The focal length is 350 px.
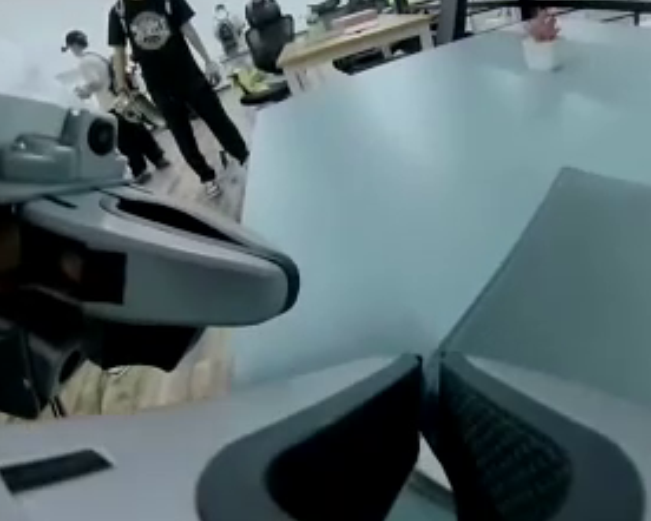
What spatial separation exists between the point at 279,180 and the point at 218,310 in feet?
1.09

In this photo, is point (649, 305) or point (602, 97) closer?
point (649, 305)

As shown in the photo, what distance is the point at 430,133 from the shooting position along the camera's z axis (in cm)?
39.0

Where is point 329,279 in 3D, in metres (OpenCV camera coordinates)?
(0.002, 0.014, 0.278)

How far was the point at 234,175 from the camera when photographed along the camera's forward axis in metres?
2.91

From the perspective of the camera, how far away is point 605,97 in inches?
11.63

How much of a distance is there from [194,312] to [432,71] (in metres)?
0.62

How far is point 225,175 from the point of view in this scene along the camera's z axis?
2.99 metres

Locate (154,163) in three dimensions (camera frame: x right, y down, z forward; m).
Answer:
(-2.011, -1.023, 4.076)

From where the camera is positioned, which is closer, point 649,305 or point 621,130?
point 649,305

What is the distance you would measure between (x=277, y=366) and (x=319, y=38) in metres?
2.06

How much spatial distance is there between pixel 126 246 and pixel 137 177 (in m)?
4.61

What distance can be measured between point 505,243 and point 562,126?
18.6 cm

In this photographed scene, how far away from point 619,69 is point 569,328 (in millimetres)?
443

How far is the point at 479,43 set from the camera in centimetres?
64.6

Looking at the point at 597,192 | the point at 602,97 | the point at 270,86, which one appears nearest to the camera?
the point at 597,192

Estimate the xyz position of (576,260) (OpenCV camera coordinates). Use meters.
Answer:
(0.146, 0.006, 0.178)

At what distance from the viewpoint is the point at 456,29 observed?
930 millimetres

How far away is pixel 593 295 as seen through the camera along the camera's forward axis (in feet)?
0.52

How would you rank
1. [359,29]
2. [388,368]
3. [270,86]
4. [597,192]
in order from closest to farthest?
1. [388,368]
2. [597,192]
3. [359,29]
4. [270,86]

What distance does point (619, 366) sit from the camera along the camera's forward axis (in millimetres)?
129

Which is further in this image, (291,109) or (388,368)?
(291,109)

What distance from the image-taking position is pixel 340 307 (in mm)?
252
